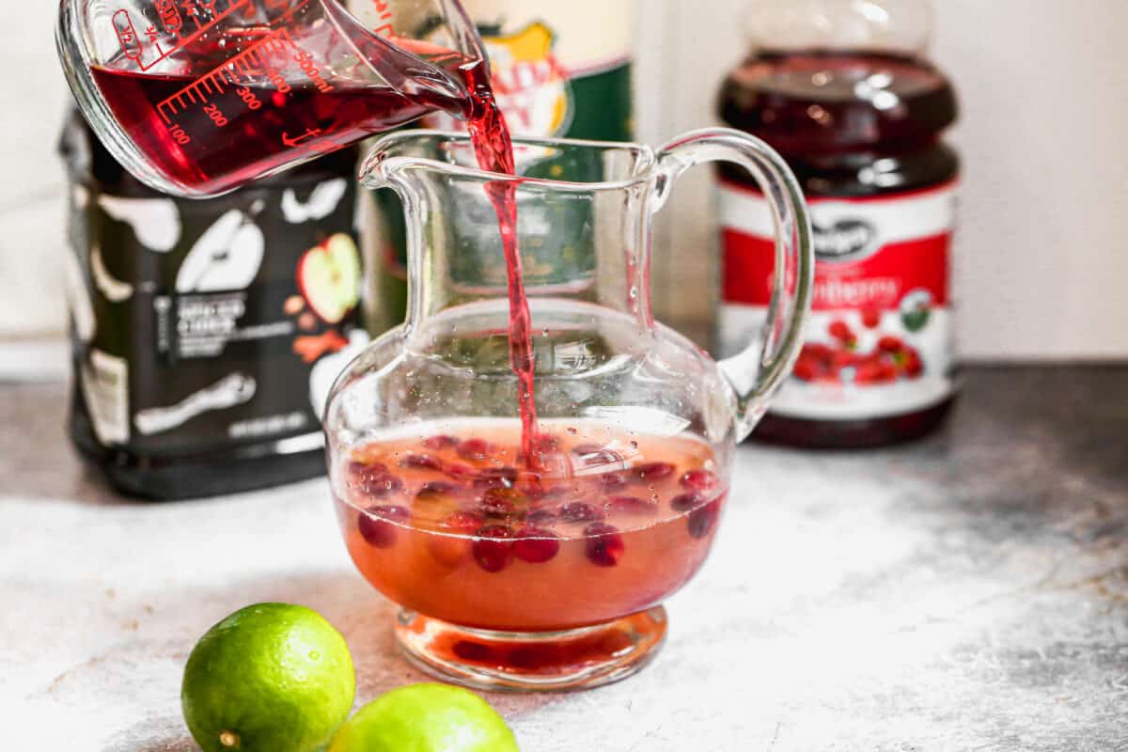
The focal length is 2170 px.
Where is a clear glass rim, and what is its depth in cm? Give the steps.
Position in the image: (399, 164)
Edges: (365, 159), (655, 165)
Size in the image = √((655 − 365)² + (165 − 159)²) = 290 px
Real size ≈ 10.6 cm
Depth = focal length × real size / size in the image = 2170 × 10.6 / 290 = 79.3 cm
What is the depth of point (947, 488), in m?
1.003
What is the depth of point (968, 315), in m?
1.191
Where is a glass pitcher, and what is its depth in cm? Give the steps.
Position in the image: (596, 409)
Edges: (483, 684), (609, 143)
Size in the image = √((609 − 483)² + (684 − 143)²) = 555 px
Real size ≈ 20.3 cm
Depth = focal length × real size / size in the image = 2170 × 20.3 / 555 = 79.4 cm
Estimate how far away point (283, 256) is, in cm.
95.2
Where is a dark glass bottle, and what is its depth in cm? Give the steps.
Position in the image: (207, 322)
Edges: (193, 495), (220, 197)
Size in the image = √((220 − 193)² + (495 − 197)²) = 299 px
Real size ≈ 13.1 cm
Depth = focal length × real size / size in the image = 2170 × 13.1 / 299 = 95.1 cm
